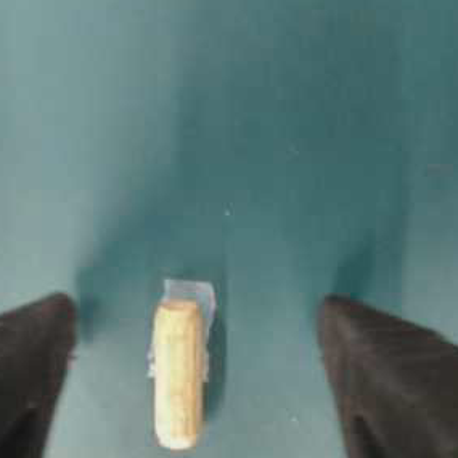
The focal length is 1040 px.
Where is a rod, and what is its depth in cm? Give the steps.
Location: (177, 372)
Edges: (179, 301), (179, 449)
Span in the image = 449 - 301 = 148 px
True span ≈ 2.6 cm
Depth = focal length · true span / span in the image = 1040 · 2.6 / 148 = 18.3 cm
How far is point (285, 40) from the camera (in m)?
0.16
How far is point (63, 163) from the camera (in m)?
0.17
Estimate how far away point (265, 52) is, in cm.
16.3
